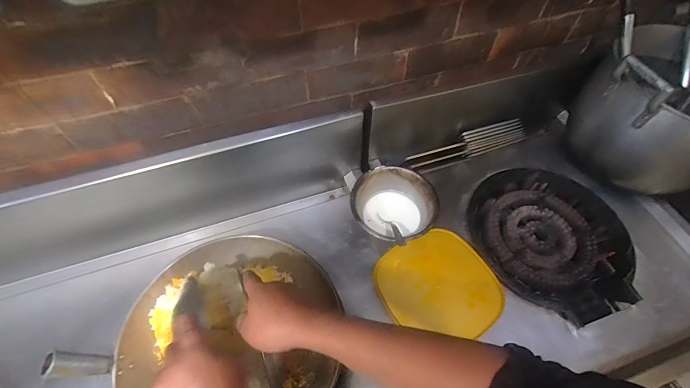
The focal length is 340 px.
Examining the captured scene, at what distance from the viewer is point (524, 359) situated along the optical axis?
1.001 ft

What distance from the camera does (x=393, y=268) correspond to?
2.167ft

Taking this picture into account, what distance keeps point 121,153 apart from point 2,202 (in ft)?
0.793

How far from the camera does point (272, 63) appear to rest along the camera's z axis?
58.7 centimetres

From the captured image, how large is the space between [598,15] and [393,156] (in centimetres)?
54.1

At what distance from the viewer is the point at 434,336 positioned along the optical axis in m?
0.344

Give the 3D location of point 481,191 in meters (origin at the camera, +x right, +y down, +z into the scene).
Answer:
(0.298, -0.005, 0.737)

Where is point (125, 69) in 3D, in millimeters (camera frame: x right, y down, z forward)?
(-331, -188, 509)

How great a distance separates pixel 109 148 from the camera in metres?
0.621

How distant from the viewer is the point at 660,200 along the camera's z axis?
71.8 cm

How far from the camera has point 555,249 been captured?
72.3 cm

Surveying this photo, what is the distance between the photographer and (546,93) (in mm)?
870

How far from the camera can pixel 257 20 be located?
516 mm

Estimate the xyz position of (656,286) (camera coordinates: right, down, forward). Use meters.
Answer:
(0.602, 0.180, 0.651)

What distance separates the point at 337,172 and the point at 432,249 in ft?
0.992

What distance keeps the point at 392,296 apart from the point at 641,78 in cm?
58.2

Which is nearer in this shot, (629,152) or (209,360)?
(209,360)

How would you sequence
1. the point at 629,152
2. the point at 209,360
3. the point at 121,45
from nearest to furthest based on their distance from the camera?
the point at 209,360, the point at 121,45, the point at 629,152

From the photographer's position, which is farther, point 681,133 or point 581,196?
point 581,196

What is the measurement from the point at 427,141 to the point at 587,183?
38.3 cm

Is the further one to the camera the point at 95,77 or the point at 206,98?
the point at 206,98

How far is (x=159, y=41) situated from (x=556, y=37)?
0.806 m

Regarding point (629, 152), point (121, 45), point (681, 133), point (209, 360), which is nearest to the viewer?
point (209, 360)
